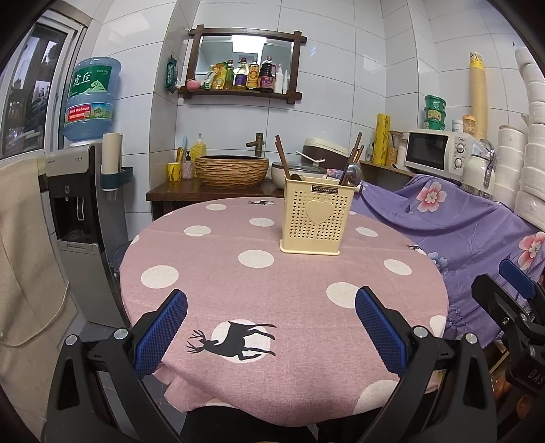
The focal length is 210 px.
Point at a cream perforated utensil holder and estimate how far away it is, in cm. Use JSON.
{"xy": [316, 215], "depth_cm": 40.9}
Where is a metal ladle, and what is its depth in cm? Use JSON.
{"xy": [354, 172], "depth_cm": 38.6}
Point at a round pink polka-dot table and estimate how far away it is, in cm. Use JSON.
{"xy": [238, 290], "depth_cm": 31.7}
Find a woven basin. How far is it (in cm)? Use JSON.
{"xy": [232, 170], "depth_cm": 88.5}
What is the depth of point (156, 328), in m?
0.073
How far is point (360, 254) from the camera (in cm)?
45.7
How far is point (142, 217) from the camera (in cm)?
92.2
